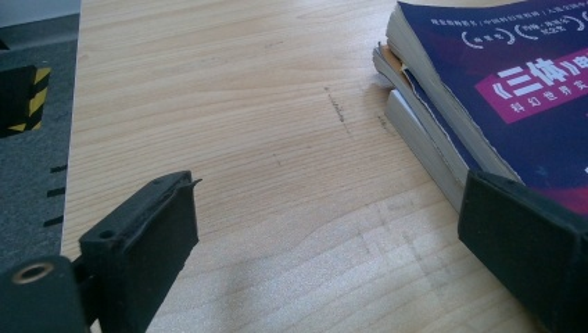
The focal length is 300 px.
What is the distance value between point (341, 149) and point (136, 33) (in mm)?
180

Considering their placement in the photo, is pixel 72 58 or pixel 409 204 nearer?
pixel 409 204

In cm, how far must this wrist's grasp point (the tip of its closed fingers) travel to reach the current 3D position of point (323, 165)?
4.3

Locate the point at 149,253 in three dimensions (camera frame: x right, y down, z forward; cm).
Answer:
(-3.3, 1.9, 6.7)

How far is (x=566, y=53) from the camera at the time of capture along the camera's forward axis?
0.499ft

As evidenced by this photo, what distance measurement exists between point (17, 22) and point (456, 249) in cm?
165.1

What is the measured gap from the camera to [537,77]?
0.141m

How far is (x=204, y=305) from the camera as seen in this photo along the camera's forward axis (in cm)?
12.1

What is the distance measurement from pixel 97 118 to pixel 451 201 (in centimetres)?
19.9

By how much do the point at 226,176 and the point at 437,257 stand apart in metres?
0.105

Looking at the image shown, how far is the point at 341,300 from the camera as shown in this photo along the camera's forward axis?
4.73 inches

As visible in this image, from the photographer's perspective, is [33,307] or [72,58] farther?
[72,58]

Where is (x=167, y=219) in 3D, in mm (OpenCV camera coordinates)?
(-31, 13, 74)

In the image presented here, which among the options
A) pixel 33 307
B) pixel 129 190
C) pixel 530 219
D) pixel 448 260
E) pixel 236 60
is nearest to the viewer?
pixel 33 307

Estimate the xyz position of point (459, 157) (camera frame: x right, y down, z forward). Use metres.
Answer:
(0.069, -0.004, 0.126)

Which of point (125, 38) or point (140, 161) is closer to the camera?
point (140, 161)

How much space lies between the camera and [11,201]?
79.8cm

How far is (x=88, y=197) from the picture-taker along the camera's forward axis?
0.149 m

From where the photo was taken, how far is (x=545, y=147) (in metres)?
0.118

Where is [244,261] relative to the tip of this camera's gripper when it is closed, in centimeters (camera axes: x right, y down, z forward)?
(-3.1, 3.4, 1.7)

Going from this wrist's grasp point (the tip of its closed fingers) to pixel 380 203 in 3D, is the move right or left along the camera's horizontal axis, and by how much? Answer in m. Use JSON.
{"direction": "right", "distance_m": 0.031}

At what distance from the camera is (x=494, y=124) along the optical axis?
123 millimetres

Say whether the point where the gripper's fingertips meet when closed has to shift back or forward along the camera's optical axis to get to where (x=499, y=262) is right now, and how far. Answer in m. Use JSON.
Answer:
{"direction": "back", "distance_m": 0.032}

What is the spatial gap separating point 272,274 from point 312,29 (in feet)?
0.576

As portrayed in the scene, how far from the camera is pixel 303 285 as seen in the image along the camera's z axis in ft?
0.407

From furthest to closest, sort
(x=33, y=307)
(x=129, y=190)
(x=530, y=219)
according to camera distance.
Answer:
(x=129, y=190), (x=530, y=219), (x=33, y=307)

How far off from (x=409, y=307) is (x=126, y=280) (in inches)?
4.07
